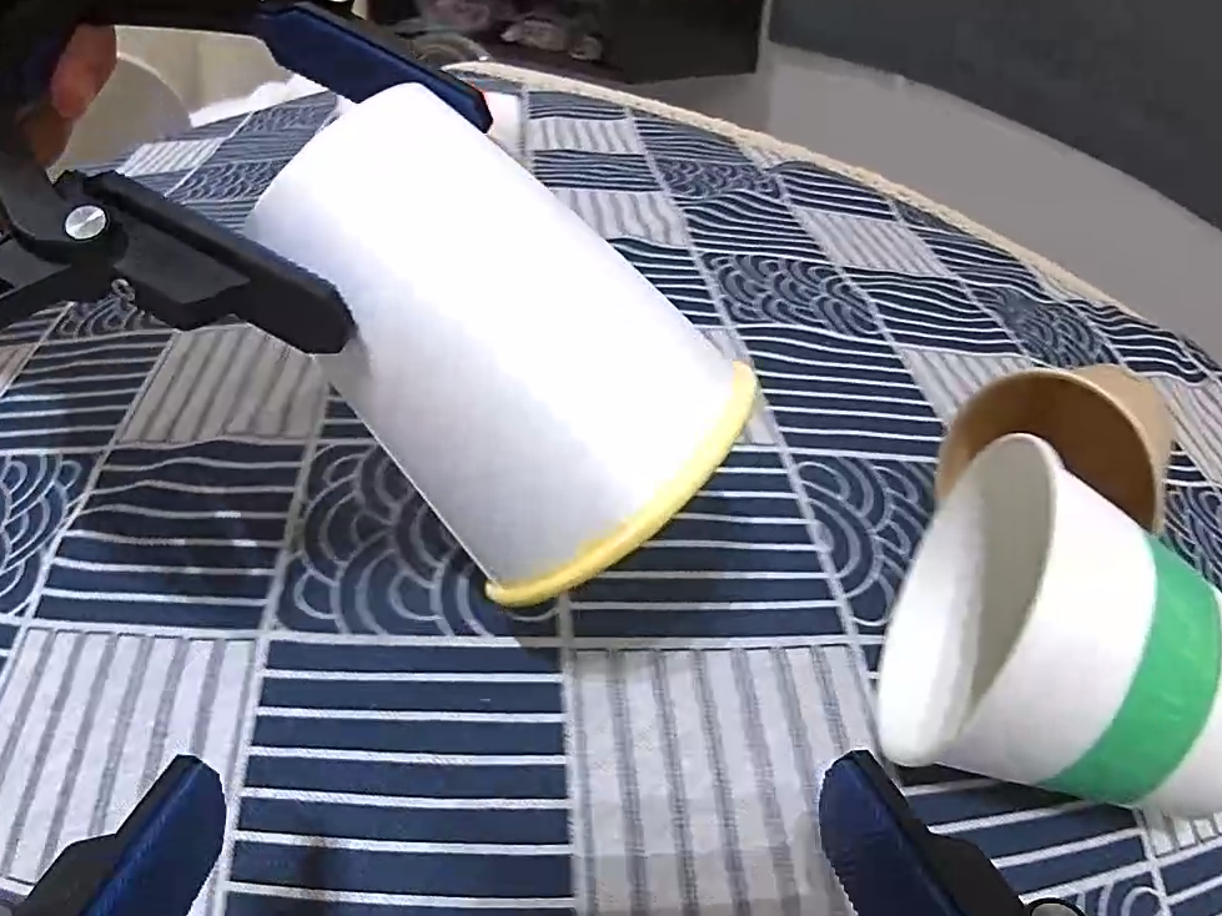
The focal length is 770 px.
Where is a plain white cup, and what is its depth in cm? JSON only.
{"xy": [524, 376], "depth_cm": 12.3}
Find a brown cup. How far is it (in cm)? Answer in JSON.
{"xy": [1107, 421], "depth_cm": 15.0}
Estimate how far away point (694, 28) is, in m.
0.87
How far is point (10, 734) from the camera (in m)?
0.16
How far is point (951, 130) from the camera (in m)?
0.79
